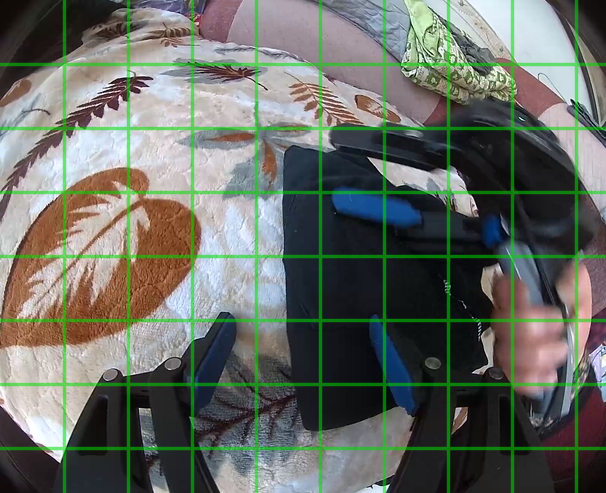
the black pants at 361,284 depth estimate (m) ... 0.125
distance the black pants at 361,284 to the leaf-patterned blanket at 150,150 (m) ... 0.182
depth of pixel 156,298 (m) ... 0.102
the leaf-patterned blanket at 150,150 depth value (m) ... 0.145
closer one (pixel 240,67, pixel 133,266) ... pixel 133,266
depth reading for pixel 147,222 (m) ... 0.119
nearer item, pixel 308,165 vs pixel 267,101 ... pixel 308,165
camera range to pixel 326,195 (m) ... 0.149
